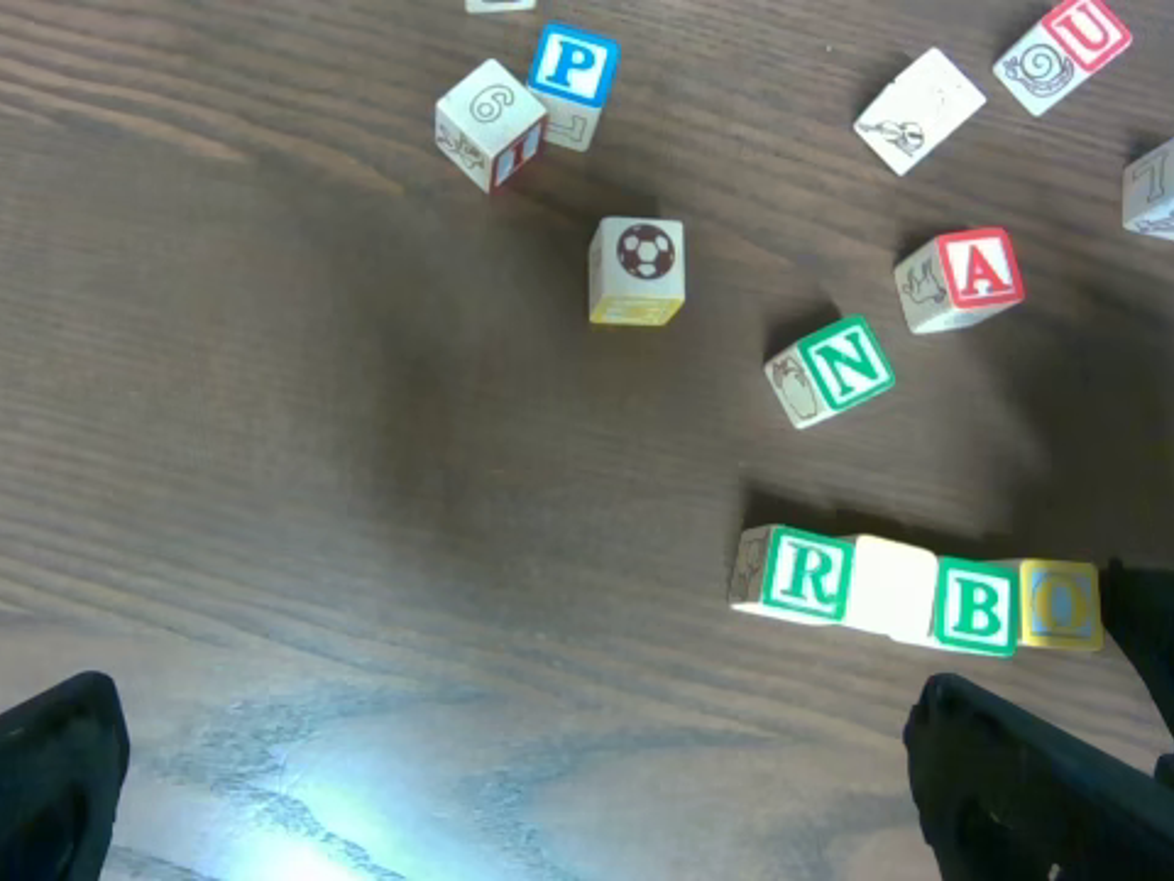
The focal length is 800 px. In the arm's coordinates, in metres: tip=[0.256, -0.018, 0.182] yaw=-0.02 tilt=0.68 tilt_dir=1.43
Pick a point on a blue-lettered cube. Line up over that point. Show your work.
Blue-lettered cube: pixel (578, 57)
Spot straight below the gripper: (448, 650)
Error right in the image ≈ 0.041 m
Error up in the image ≈ 0.217 m
Image right, in the arm's axes = (cos(yaw), sin(yaw)) = (cos(-0.02), sin(-0.02)) = (1.000, -0.020)
Image up, in the arm's axes = (-sin(yaw), cos(yaw)) = (0.020, 1.000)
Move = error right × image right + error up × image up = 0.041 × (1.000, -0.020) + 0.217 × (0.020, 1.000) = (0.045, 0.216) m
New position = tip + move = (0.256, -0.018) + (0.045, 0.216) = (0.301, 0.198) m
Distance to move = √(0.045² + 0.216²) = 0.221 m
Lined up already (within 0.02 m)? 0.221 ≥ 0.02, so no
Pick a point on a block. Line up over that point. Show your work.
Block: pixel (930, 99)
Spot straight below the gripper: (448, 650)
Error right in the image ≈ 0.179 m
Error up in the image ≈ 0.211 m
Image right, in the arm's axes = (cos(yaw), sin(yaw)) = (cos(-0.02), sin(-0.02)) = (1.000, -0.020)
Image up, in the arm's axes = (-sin(yaw), cos(yaw)) = (0.020, 1.000)
Move = error right × image right + error up × image up = 0.179 × (1.000, -0.020) + 0.211 × (0.020, 1.000) = (0.183, 0.207) m
New position = tip + move = (0.256, -0.018) + (0.183, 0.207) = (0.439, 0.189) m
Distance to move = √(0.183² + 0.207²) = 0.276 m
Lined up already (within 0.02 m)? 0.276 ≥ 0.02, so no
